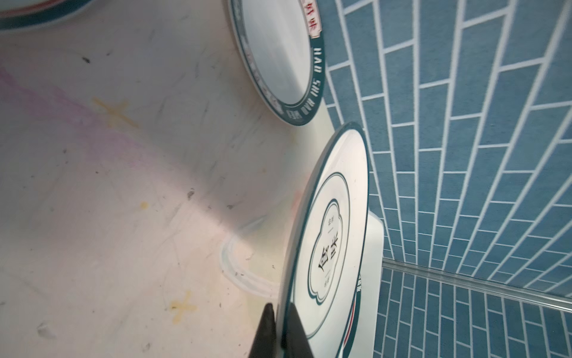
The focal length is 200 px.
I want to know how far the surface at (513, 280) is from the camera.
In this image, the depth of the surface at (513, 280) is roughly 63.7 centimeters.

Would you say the surface at (99, 47) or the surface at (309, 127) is farther from the camera?
Between the surface at (99, 47) and the surface at (309, 127), the greater distance from the camera belongs to the surface at (309, 127).

Which has the lower depth value, the surface at (347, 91) or the surface at (312, 346)?
Between the surface at (347, 91) and the surface at (312, 346), the one more in the foreground is the surface at (312, 346).

I need to know: is the surface at (394, 181) over 20 centimeters from the camera?
yep

I'm wondering how far the surface at (513, 280) is from the surface at (309, 127).
In the real scene, the surface at (309, 127) and the surface at (513, 280) are separated by 85.3 centimeters, point to point.

Quick check: how far is the surface at (394, 181) from the surface at (312, 346)?
As the crow flies, the surface at (394, 181) to the surface at (312, 346) is 43.1 centimeters.

